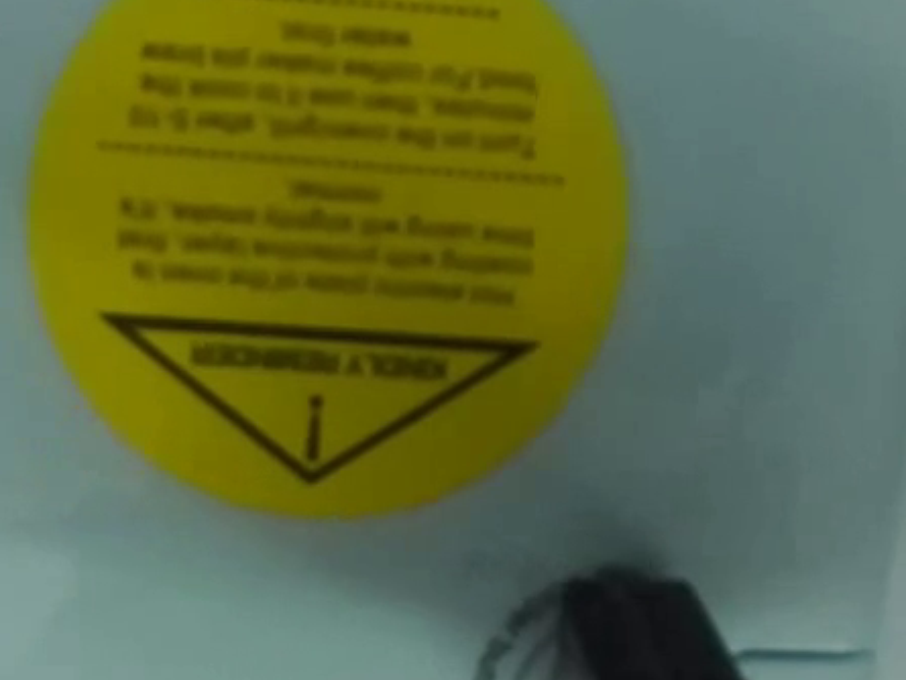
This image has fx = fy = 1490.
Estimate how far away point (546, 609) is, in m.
0.174
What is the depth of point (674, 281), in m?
0.166
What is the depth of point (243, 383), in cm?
16.5
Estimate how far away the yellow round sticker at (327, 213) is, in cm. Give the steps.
Real span ≈ 6.4 cm
Edge pixels: (29, 213), (624, 213)
Span in pixels = 624 − 29 = 595 px
Distance from the camera = focal length × real span / span in pixels = 1490 × 6.4 / 595 = 16.0 cm
